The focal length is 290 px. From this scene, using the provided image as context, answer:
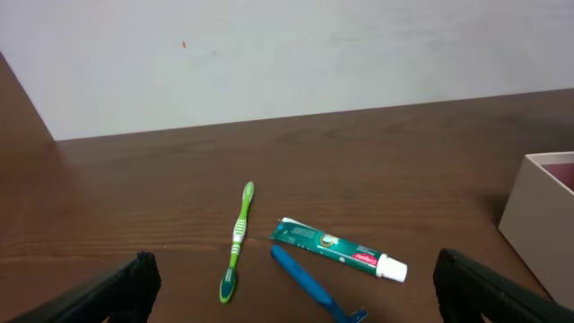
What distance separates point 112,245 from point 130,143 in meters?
0.302

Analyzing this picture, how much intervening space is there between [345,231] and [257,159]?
8.24 inches

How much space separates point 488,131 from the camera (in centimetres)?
47.5

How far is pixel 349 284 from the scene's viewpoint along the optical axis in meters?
0.268

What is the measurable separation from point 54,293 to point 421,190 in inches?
16.84

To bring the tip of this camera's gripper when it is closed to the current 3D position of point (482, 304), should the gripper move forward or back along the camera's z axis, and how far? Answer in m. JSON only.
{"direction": "back", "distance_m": 0.023}

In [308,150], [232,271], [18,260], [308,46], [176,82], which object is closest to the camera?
[232,271]

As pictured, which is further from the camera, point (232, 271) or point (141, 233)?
point (141, 233)

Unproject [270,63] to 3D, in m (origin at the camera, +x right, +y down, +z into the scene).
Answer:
(-0.035, -0.187, 0.550)

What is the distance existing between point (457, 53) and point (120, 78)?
64.8cm

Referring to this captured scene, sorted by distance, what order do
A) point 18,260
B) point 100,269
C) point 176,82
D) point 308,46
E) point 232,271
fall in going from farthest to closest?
1. point 176,82
2. point 308,46
3. point 18,260
4. point 100,269
5. point 232,271

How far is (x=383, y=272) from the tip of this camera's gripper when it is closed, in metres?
0.197

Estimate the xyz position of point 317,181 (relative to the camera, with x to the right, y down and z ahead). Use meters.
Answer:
(0.039, 0.028, 0.411)

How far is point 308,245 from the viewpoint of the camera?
300 mm

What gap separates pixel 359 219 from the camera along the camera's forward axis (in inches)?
13.31

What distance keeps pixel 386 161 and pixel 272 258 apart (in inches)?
9.11

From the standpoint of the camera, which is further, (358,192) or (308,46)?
(308,46)

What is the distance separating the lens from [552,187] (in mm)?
222

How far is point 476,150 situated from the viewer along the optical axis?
433mm

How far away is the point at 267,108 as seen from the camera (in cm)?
60.2

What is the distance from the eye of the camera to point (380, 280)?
0.268 metres

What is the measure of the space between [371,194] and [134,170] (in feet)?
1.282

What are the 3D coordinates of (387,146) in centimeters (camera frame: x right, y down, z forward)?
(15.9, -2.5, 46.8)

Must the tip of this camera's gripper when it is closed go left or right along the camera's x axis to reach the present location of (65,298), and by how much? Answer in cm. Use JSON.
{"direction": "left", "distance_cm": 4.8}

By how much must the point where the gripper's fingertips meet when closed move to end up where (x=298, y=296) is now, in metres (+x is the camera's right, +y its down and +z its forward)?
(0.009, 0.089, 0.169)

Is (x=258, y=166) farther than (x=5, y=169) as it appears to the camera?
No

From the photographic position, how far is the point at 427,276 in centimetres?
26.6
